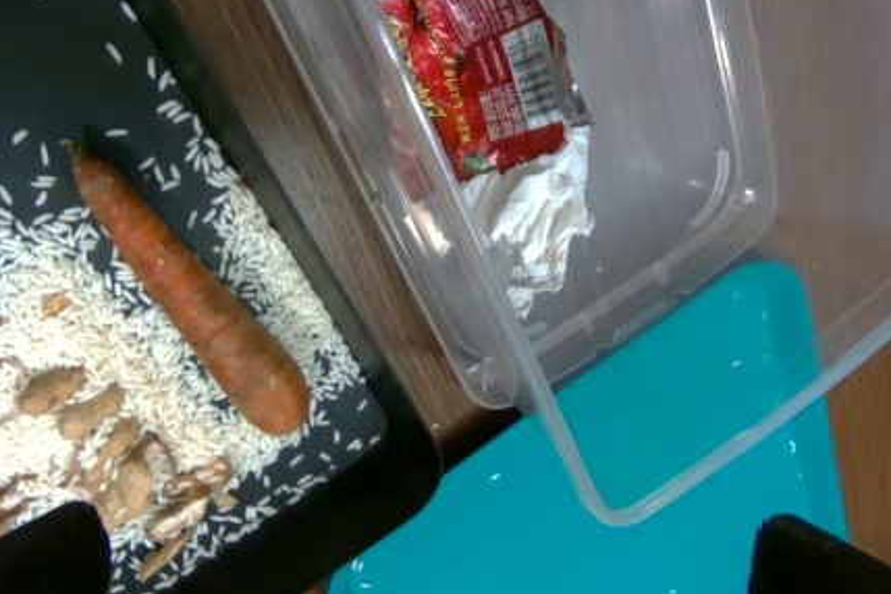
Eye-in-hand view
Width across the carrot, please.
2.0 cm
What's the biggest dimension of the carrot?
12.5 cm
